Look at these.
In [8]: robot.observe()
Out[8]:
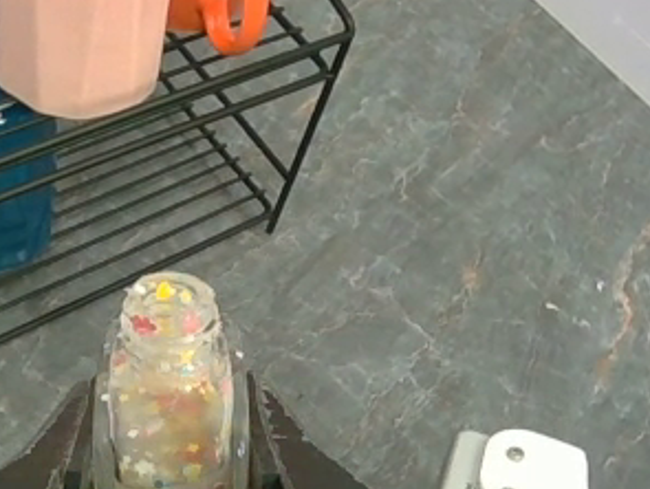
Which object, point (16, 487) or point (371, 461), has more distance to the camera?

Point (371, 461), by depth.

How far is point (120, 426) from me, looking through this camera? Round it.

That's 11 cm.

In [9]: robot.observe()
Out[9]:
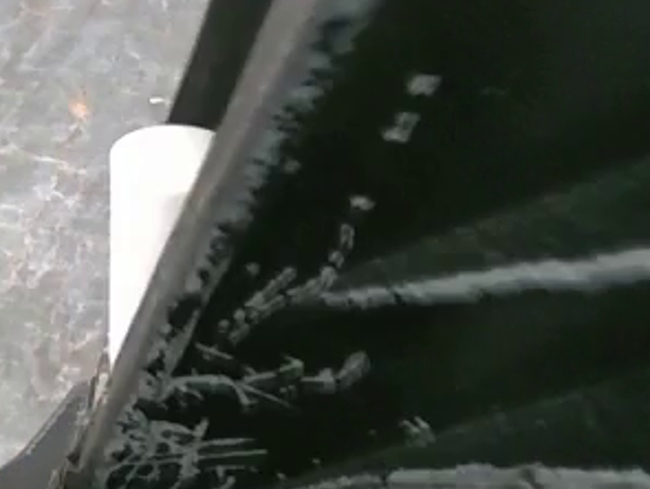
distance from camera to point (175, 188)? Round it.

The camera is 9 cm from point (175, 188).

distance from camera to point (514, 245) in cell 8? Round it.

62 cm from the camera.

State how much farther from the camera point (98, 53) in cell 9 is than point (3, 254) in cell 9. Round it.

It's 17 cm deeper.

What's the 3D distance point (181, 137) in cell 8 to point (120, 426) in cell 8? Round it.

Close to 49 cm.

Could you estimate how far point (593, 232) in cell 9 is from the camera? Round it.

Maybe 7 cm.

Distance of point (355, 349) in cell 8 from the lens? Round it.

Point (355, 349) in cell 8 sits about 53 cm away.

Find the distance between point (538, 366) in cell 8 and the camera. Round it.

57 cm, roughly.

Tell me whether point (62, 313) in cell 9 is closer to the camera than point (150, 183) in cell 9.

no

